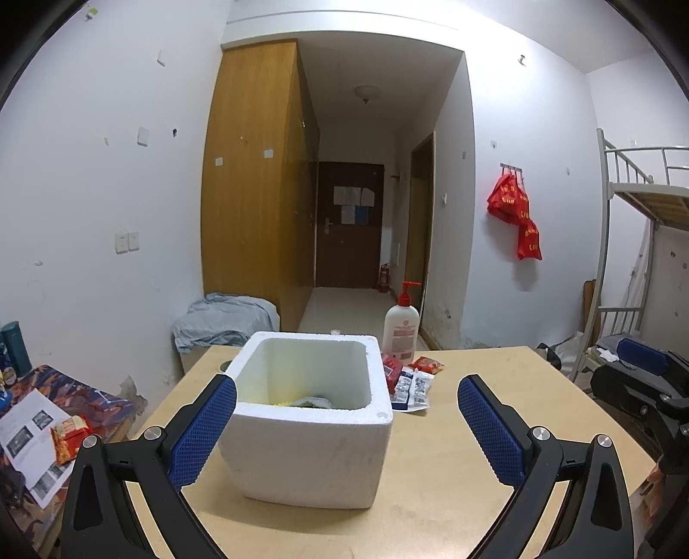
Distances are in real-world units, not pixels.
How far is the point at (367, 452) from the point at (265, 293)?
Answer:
5 feet
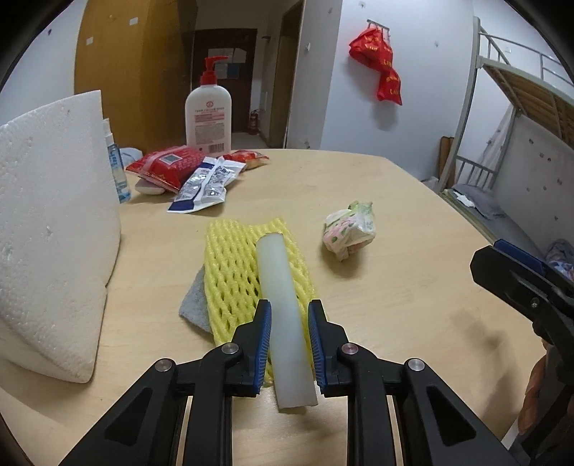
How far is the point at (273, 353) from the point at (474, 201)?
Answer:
5 feet
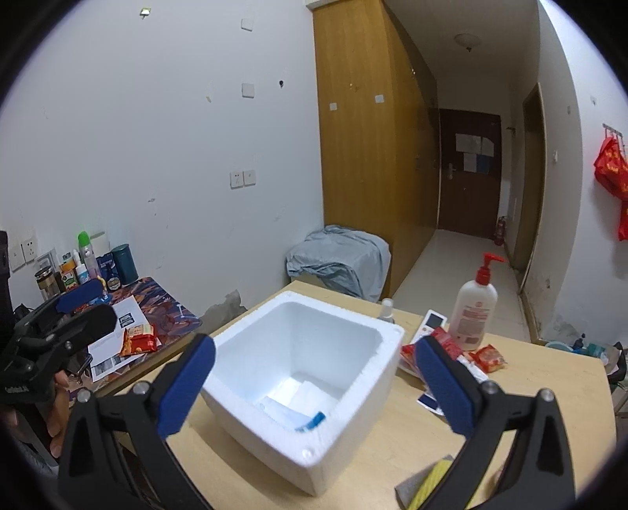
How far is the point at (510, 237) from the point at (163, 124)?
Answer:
12 feet
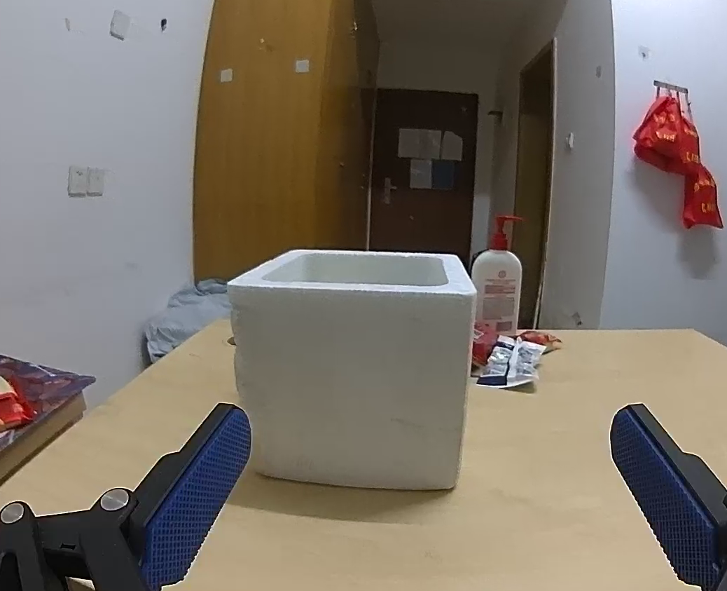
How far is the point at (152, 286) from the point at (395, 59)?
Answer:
12 feet
